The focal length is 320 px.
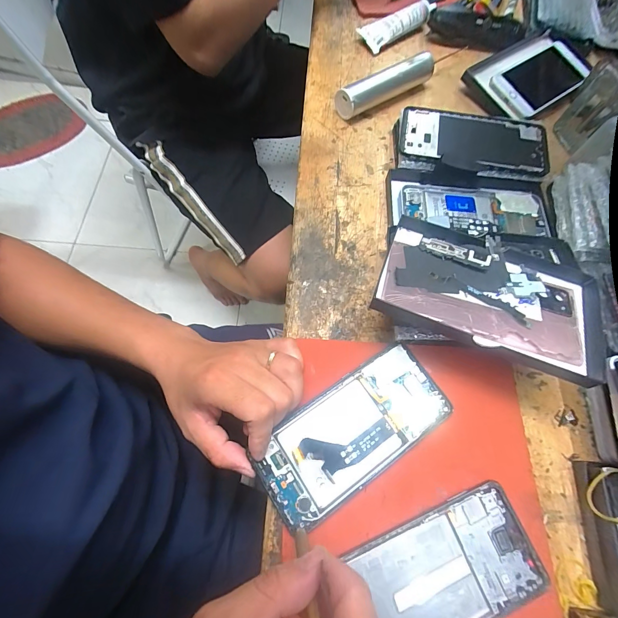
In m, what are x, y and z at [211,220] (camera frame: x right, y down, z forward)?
(-0.179, -0.163, 0.586)

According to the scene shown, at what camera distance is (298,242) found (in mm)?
331

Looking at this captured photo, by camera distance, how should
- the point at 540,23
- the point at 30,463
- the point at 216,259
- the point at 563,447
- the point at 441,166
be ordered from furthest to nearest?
1. the point at 216,259
2. the point at 540,23
3. the point at 441,166
4. the point at 563,447
5. the point at 30,463

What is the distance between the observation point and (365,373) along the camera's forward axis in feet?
0.901

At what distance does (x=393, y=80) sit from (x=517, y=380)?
361mm

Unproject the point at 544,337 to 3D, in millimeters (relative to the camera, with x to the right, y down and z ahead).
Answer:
(185, 22, 251)

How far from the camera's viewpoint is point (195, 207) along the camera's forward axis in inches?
23.34

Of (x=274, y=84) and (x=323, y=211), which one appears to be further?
(x=274, y=84)

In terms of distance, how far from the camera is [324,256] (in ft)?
1.077

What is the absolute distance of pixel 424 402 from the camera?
0.270 metres

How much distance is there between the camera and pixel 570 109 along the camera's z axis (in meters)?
0.385

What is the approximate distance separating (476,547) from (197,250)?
0.876 m

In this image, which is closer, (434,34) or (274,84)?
(434,34)

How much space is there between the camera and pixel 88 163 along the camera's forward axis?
1149 mm

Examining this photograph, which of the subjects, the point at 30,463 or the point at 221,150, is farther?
the point at 221,150

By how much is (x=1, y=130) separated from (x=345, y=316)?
1.555m

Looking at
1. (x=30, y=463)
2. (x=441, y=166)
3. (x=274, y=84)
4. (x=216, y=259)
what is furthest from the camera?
(x=216, y=259)

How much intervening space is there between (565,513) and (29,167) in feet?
5.267

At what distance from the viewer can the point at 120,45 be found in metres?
0.478

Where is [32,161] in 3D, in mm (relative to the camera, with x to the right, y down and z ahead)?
(-967, -516, 1119)

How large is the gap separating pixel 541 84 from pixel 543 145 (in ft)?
1.260

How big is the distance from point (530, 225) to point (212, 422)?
36.9cm

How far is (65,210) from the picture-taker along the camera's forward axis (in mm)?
1094
